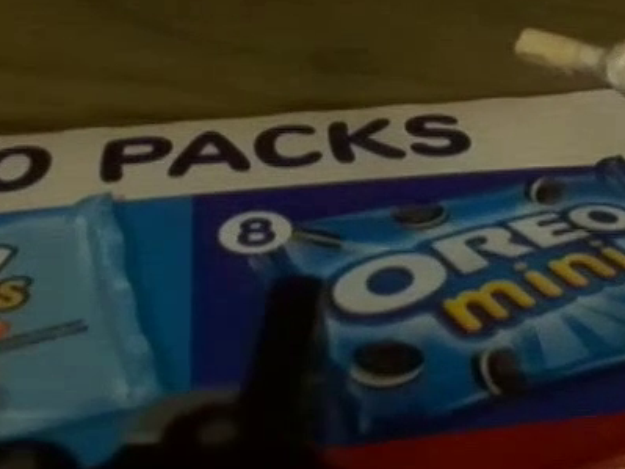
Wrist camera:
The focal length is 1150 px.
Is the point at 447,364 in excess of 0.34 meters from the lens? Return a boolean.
False
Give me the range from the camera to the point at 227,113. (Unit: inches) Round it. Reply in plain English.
The z-distance from the camera to the point at 227,113 is 11 inches.
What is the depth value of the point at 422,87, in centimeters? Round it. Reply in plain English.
Looking through the camera, the point at 422,87 is about 29 centimeters away.
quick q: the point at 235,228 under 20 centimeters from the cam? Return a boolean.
False
